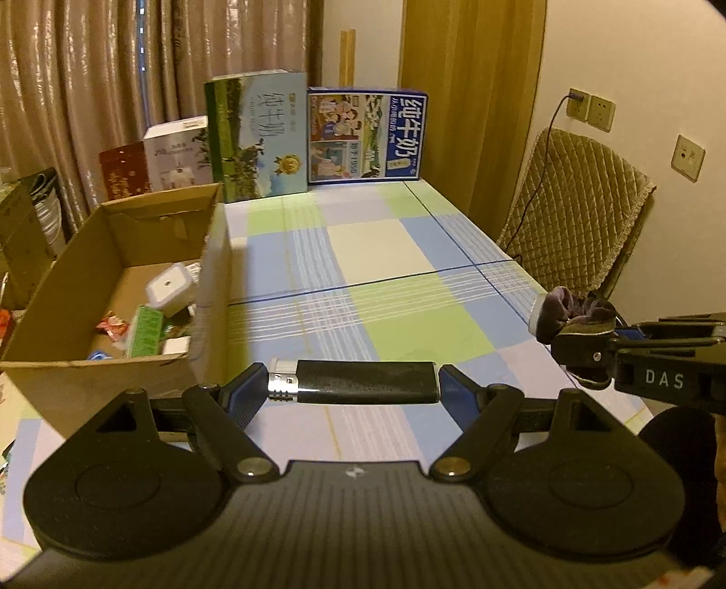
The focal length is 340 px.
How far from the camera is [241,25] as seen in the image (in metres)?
1.073

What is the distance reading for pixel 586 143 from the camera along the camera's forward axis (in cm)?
71.0

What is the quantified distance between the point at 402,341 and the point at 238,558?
38.5 centimetres

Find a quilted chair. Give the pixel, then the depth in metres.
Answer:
[576,208], 0.783 metres

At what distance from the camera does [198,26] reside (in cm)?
102.4

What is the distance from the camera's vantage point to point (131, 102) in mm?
1121

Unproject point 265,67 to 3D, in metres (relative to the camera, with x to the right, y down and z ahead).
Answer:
(-0.408, -1.009, 1.283)

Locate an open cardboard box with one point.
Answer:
(213,281)

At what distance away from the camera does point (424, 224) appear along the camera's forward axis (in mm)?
646

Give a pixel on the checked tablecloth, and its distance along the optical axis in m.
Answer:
[380, 244], 0.581 m

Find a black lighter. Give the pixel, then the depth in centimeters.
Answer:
[363,382], 14.8 centimeters

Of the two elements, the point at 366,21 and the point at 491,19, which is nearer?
the point at 491,19

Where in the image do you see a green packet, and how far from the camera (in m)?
(145, 328), 0.309 m

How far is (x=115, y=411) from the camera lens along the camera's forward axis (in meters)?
0.072

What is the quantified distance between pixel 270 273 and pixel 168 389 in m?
0.297

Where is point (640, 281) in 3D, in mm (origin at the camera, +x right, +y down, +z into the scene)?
(777, -16, 677)

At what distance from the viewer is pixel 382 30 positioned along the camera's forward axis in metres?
0.739

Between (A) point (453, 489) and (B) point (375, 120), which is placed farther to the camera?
(B) point (375, 120)

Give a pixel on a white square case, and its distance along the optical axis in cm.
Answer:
(170, 283), 39.3 cm

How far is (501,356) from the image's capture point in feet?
1.289

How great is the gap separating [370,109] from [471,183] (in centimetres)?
47.9

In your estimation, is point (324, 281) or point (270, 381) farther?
point (324, 281)

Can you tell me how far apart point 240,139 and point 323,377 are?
606mm
